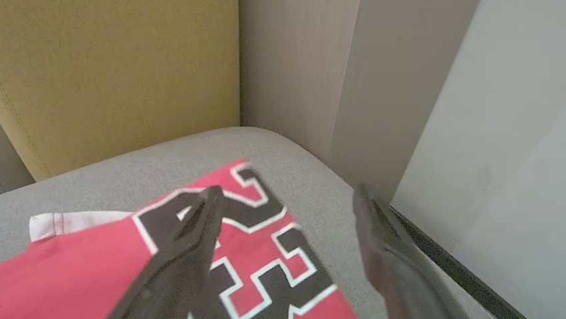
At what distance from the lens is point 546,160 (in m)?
0.392

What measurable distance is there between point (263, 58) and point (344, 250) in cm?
29.2

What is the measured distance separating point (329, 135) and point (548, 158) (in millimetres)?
265

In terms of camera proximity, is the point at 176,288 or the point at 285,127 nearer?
the point at 176,288

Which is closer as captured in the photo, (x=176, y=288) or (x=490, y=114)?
(x=176, y=288)

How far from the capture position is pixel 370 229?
0.088m

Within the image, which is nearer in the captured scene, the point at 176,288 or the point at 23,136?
the point at 176,288

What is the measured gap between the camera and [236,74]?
0.473 m

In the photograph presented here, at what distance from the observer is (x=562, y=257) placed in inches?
16.61

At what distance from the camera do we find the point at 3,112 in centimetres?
34.4

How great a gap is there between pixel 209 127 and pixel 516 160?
422mm

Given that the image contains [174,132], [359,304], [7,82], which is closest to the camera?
[359,304]

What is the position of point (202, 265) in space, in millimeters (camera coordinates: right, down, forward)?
(-21, 27, 83)

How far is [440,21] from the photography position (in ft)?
1.224

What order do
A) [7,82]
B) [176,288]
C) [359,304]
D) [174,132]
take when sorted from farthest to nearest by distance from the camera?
[174,132]
[7,82]
[359,304]
[176,288]

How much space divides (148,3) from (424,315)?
38.2 cm

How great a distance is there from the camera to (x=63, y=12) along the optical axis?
1.017 ft

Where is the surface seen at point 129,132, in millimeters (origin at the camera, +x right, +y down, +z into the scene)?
(-197, -34, 423)

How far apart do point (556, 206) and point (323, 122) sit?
312mm

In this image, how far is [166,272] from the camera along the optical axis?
7.3 centimetres

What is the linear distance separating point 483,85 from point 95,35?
1.519 feet

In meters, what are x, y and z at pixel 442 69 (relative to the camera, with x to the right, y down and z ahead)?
(0.211, -0.120, 0.437)

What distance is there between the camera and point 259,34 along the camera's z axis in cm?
44.0
